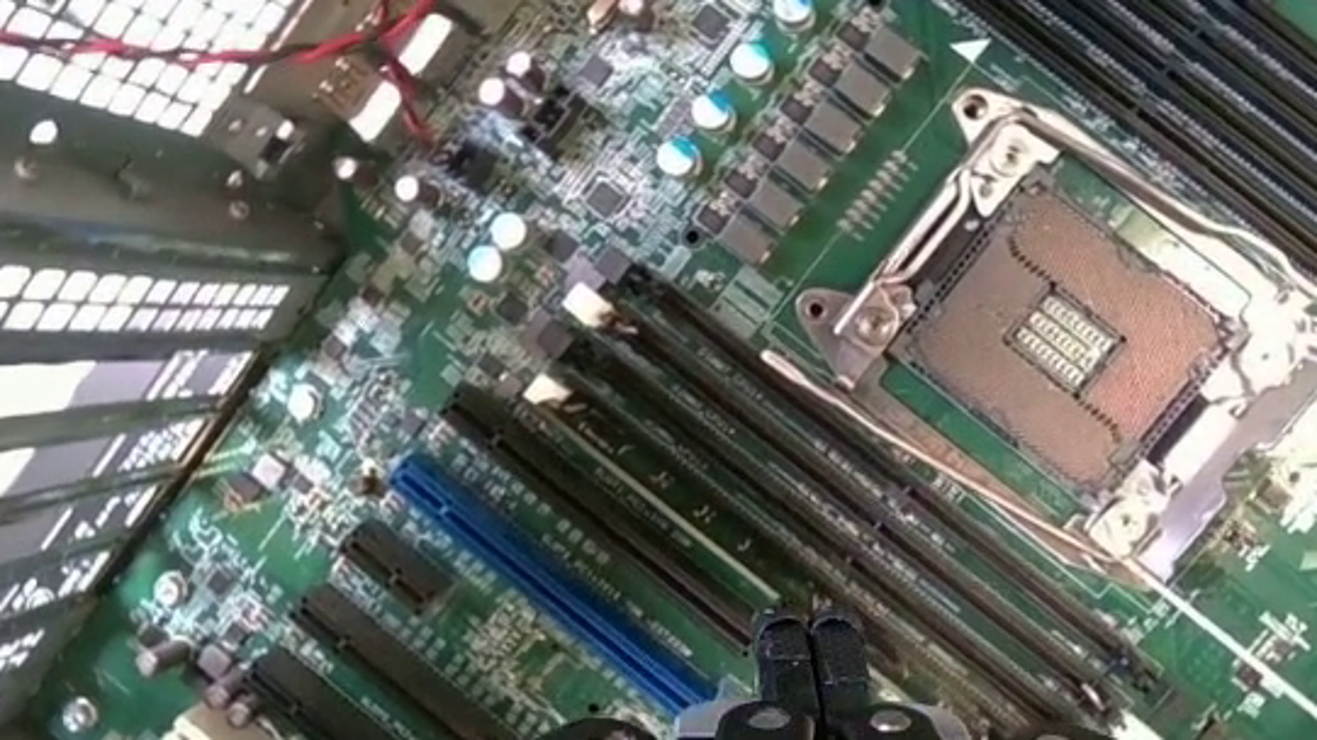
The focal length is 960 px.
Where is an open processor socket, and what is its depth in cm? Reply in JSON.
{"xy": [1069, 329], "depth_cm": 21.0}
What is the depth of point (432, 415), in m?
0.226
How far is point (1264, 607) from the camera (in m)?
0.209
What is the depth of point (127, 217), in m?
0.162
